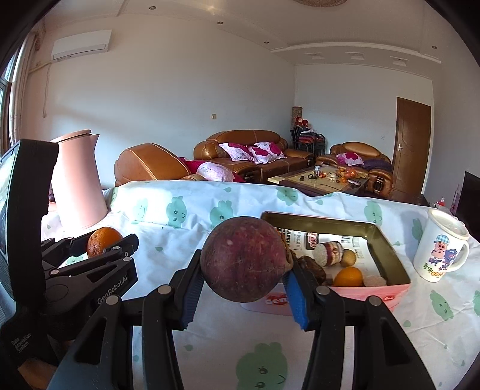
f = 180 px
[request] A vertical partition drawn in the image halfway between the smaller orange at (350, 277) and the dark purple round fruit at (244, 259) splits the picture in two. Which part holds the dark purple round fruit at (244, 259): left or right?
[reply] left
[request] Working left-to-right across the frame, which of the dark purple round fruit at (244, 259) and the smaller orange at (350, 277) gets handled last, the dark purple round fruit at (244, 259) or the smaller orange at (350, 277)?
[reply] the smaller orange
